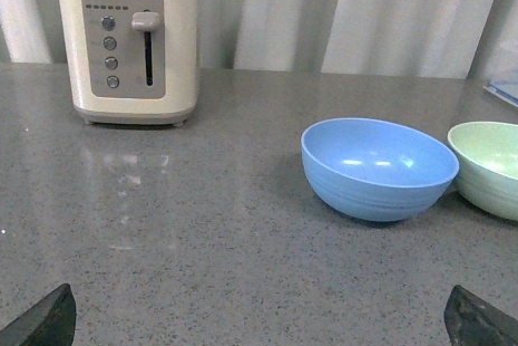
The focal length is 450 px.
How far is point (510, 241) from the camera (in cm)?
37.7
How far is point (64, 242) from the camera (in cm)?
35.1
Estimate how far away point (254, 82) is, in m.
0.72
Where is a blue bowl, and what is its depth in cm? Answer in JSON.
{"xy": [377, 170], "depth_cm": 44.0}
